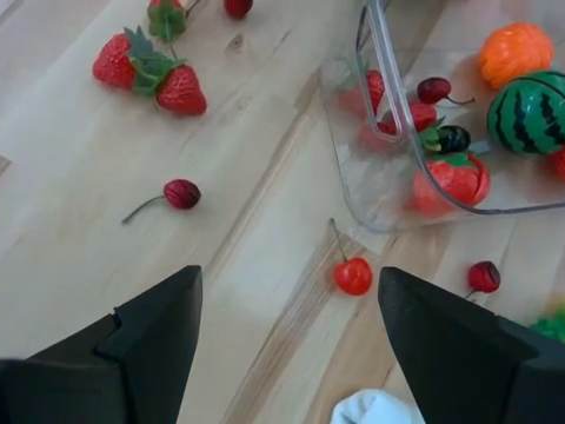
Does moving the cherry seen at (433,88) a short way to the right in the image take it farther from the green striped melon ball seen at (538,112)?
no

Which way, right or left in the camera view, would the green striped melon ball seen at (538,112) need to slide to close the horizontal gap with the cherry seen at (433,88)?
left

